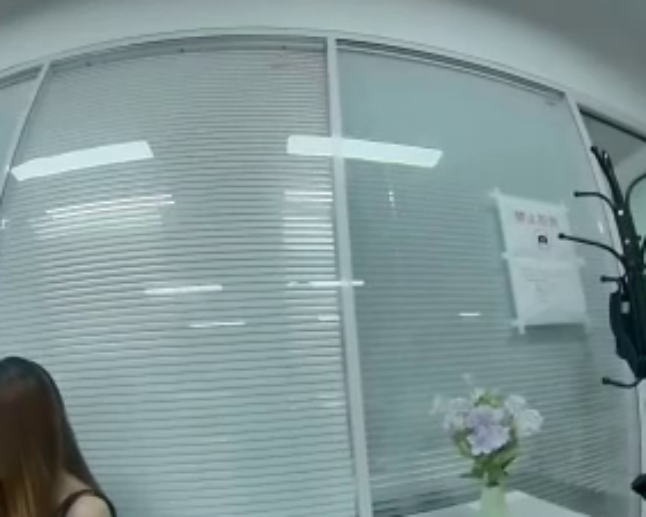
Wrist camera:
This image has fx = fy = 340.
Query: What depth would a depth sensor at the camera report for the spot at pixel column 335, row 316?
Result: 0.871 m
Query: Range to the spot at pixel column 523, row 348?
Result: 0.890 m
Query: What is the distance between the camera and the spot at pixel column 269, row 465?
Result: 0.720 m
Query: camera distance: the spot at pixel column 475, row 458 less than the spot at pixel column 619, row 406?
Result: yes
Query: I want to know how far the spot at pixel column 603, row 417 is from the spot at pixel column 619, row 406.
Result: 0.097 m
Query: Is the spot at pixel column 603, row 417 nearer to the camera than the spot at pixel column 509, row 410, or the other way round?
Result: the spot at pixel column 509, row 410
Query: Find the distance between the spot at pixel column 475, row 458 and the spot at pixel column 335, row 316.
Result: 0.490 m
